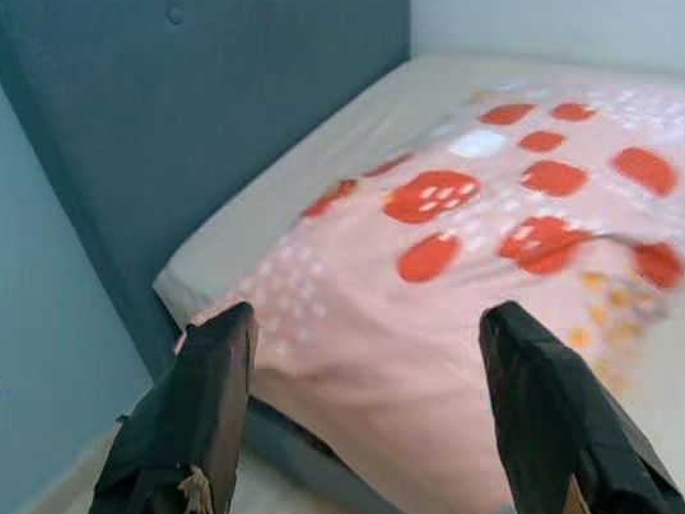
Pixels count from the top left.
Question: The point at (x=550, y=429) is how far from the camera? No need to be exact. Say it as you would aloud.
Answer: Seventy-four millimetres.

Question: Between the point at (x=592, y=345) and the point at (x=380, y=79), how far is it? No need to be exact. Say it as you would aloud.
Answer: Eight hundred sixty-seven millimetres.

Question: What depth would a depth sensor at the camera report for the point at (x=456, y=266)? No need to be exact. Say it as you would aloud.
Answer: Four hundred twenty-seven millimetres.

